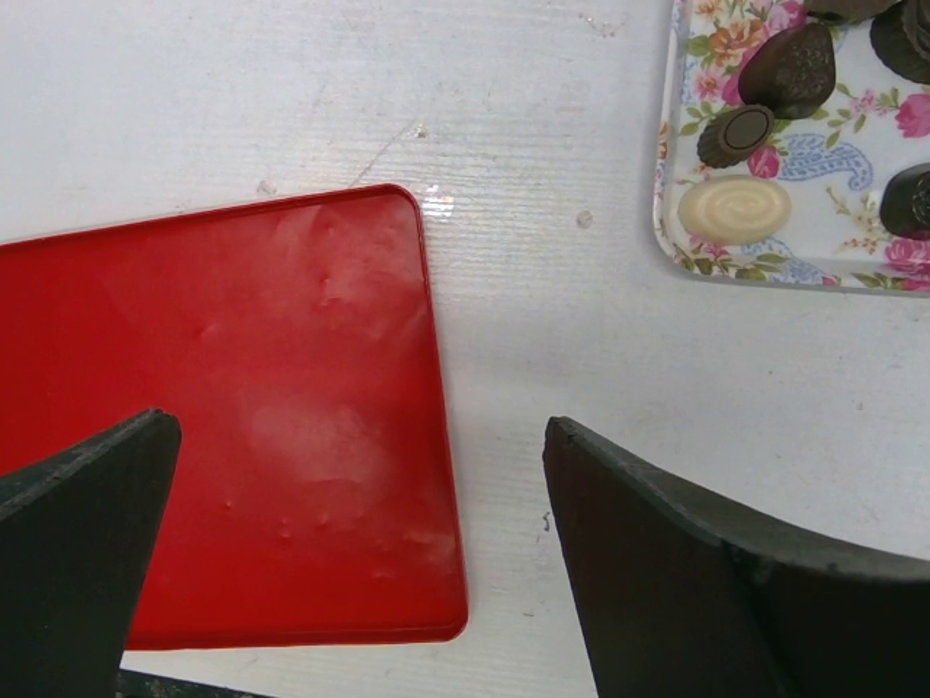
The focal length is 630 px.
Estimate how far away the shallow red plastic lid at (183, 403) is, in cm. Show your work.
Physical size ≈ 20.6 cm
Endpoints: (158, 222), (218, 647)
Size in the image = √((218 − 158)² + (647 − 222)²) = 429 px
Distance = focal length × physical size ÷ size in the image = 630 × 20.6 ÷ 429 = 30.3 cm
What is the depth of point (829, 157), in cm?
23.9
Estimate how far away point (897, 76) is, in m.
0.232
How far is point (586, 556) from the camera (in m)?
0.118
